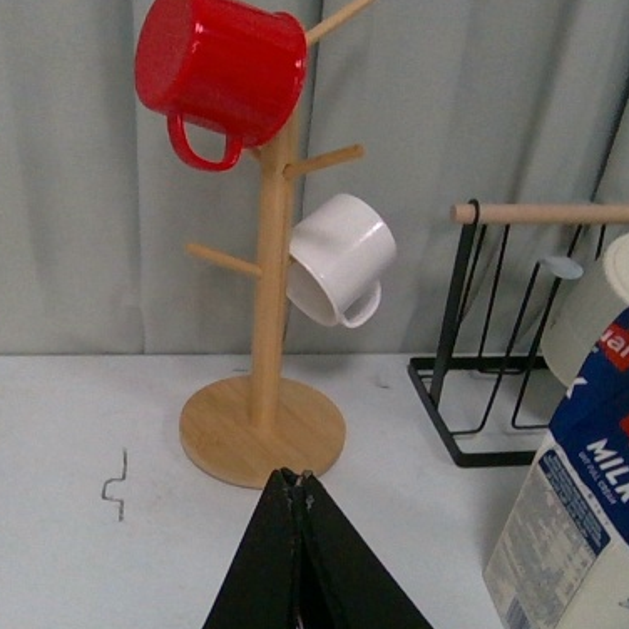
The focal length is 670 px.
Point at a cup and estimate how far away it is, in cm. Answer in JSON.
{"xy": [343, 245], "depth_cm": 43.7}
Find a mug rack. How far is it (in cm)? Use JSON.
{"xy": [584, 223], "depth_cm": 47.0}
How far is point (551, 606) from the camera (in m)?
0.331
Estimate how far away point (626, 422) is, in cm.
31.8
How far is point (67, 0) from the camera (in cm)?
42.6
